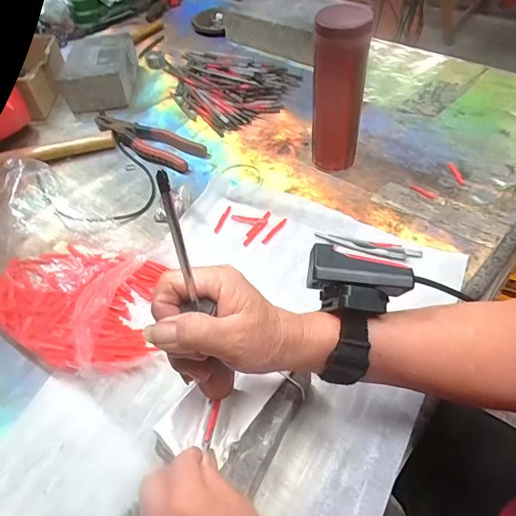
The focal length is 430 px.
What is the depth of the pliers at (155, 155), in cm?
63.1
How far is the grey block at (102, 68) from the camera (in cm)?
73.6
